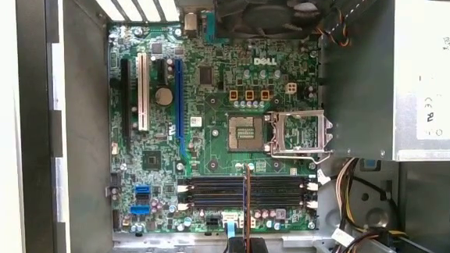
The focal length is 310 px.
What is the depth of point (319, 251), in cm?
35.4
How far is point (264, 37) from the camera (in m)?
0.32
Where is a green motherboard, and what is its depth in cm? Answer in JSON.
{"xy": [205, 94], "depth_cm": 36.3}
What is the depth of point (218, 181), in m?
0.36
